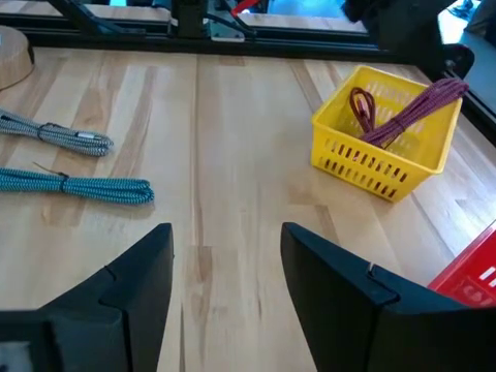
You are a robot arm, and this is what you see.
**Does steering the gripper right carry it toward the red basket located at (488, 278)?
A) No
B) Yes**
B)

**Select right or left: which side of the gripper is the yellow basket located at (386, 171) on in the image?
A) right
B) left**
A)

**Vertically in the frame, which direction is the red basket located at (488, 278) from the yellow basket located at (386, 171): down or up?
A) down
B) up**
A)

